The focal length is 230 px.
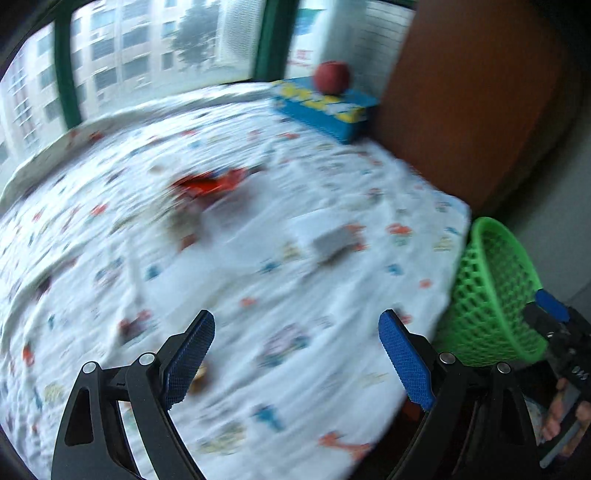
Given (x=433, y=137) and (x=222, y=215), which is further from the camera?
(x=433, y=137)

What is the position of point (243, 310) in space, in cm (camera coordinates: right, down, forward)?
(-5.0, 5.8, 21.3)

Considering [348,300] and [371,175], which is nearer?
[348,300]

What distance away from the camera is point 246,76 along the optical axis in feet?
1.969

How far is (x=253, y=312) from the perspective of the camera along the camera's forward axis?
0.214 meters

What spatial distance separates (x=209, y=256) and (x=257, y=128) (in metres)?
0.319

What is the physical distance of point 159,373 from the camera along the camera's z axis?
0.203 ft

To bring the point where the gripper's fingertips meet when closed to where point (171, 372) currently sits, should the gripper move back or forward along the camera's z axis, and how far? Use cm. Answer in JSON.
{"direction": "back", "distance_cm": 6.7}

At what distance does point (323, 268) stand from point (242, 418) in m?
0.178

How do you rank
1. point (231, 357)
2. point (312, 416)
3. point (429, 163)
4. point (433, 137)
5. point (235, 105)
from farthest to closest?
point (235, 105) > point (429, 163) > point (433, 137) > point (231, 357) > point (312, 416)

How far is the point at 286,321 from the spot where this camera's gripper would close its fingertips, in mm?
91

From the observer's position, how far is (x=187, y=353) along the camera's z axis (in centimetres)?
7.7

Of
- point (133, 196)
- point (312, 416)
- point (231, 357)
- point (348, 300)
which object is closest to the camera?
point (312, 416)

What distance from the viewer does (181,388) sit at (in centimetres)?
6.7

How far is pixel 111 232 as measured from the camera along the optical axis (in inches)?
9.13

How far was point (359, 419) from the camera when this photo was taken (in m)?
0.157

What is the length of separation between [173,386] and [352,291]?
0.207 m

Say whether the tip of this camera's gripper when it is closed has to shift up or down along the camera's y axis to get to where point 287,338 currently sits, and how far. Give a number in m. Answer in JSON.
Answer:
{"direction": "down", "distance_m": 0.047}

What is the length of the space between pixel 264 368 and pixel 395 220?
26.9 centimetres

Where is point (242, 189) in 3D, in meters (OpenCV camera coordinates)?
(-0.074, -0.088, 0.309)

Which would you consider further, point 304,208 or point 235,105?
point 235,105

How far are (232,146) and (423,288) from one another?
382mm

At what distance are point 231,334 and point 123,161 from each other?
379 mm

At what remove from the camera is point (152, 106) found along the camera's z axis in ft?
1.310

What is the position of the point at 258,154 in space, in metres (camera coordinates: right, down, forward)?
(-0.063, -0.168, 0.365)

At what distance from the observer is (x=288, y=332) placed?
0.682ft

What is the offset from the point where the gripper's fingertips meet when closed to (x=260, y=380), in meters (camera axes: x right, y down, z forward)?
(-0.031, 0.080, 0.046)
